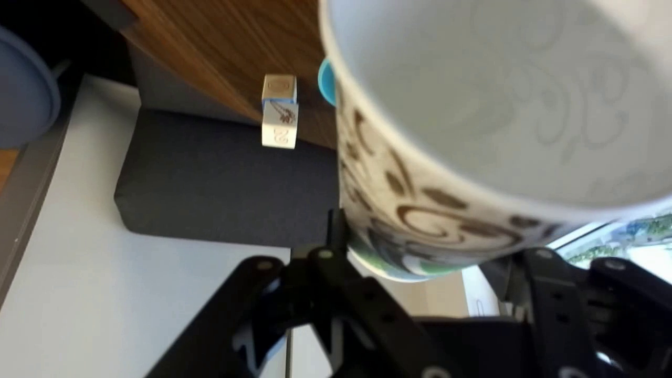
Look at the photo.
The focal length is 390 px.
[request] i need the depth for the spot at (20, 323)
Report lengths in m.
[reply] 1.324 m.
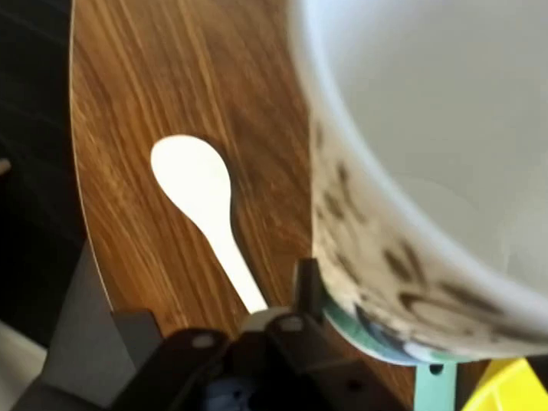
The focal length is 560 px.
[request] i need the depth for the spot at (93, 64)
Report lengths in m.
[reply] 0.282 m.
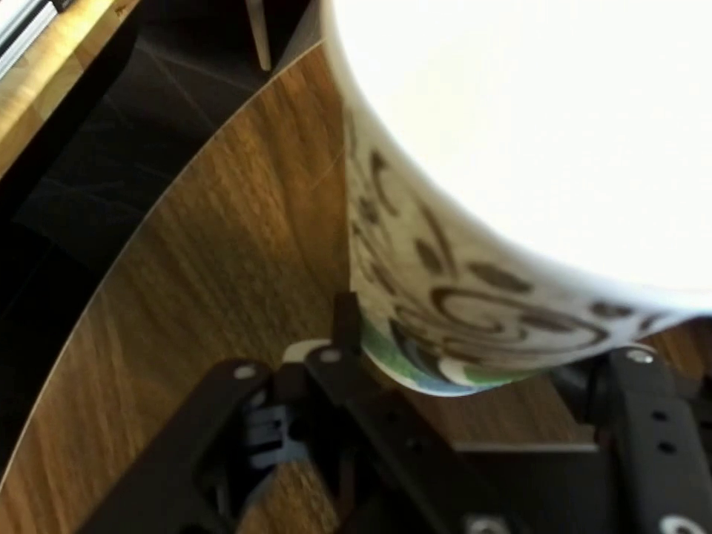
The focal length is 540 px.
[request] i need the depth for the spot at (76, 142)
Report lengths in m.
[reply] 1.323 m.
